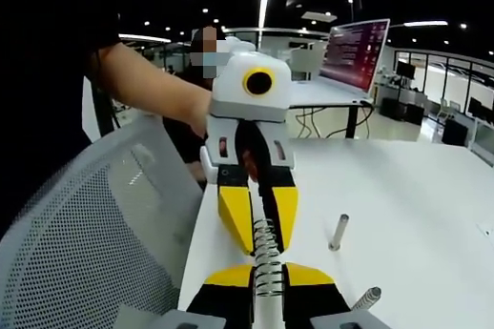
true width of the spring at pixel (269, 267)	1.4cm
sensor-to-spring at pixel (269, 267) distance	11.6cm
